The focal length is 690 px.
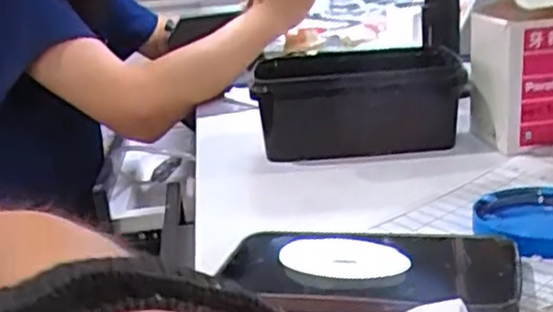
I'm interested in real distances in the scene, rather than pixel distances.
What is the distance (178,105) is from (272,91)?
342mm

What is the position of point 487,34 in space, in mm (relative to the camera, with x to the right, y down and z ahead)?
(170, -97, 558)

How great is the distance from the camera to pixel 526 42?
53.2 centimetres

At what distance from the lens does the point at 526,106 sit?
55.5cm

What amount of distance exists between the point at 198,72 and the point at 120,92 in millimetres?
104

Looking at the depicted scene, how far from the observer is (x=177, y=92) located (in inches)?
34.74

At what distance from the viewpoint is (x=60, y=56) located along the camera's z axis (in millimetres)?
811

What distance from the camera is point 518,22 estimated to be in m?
0.525

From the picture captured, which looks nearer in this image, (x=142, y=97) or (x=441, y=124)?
(x=441, y=124)

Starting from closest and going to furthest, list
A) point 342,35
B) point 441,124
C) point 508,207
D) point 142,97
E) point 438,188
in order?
point 508,207 → point 438,188 → point 441,124 → point 142,97 → point 342,35

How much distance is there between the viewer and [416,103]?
0.585 m

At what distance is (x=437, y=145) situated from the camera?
59.6 cm

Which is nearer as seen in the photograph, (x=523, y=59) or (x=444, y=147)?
(x=523, y=59)

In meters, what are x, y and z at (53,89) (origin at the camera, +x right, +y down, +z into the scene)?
(-0.268, -0.079, 0.848)

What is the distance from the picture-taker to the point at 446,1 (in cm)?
74.1

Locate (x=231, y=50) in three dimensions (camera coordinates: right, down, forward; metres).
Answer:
(-0.057, -0.135, 0.905)

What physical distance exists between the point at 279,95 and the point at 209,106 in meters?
0.235

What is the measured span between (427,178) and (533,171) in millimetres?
80

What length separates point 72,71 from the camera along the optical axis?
32.32 inches

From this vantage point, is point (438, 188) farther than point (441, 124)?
No

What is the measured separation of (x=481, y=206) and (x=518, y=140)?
0.141 metres

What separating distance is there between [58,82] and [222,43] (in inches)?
8.11

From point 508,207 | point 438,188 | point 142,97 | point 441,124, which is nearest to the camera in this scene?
point 508,207
